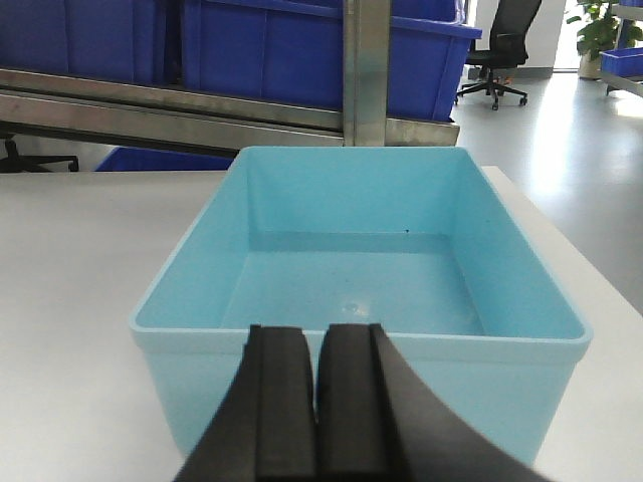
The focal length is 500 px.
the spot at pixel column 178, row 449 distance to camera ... 311 mm
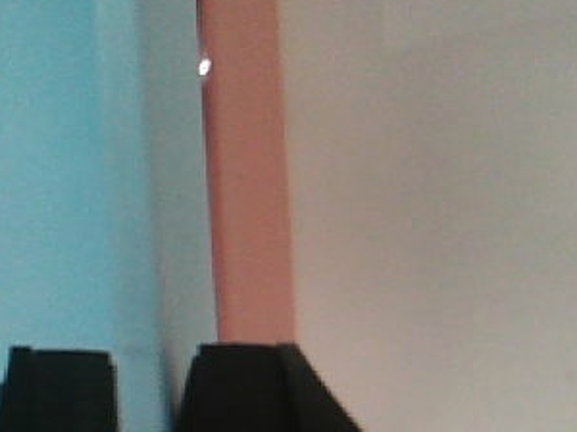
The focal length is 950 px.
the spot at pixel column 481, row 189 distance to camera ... 368 mm
